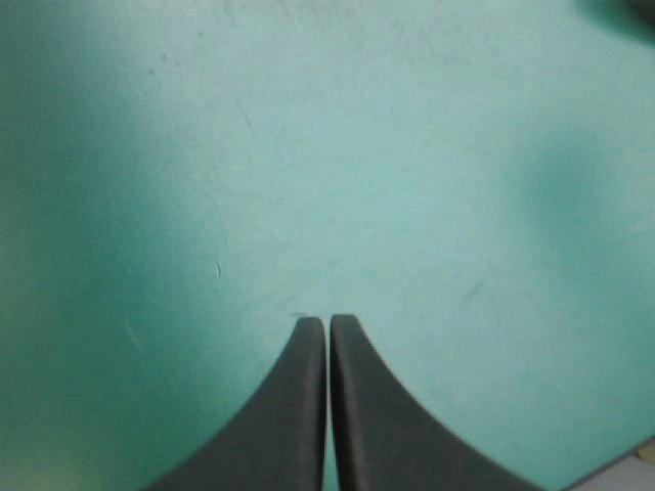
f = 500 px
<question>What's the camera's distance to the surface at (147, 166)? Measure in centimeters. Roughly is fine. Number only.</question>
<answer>31</answer>
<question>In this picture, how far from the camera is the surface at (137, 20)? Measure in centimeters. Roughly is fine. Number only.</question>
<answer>35</answer>
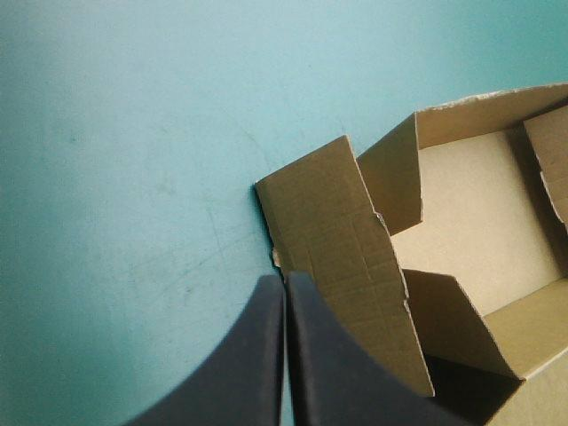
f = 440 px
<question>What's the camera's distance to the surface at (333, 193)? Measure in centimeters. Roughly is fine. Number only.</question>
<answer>30</answer>
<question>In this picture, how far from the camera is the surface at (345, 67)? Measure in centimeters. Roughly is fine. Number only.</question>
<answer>47</answer>
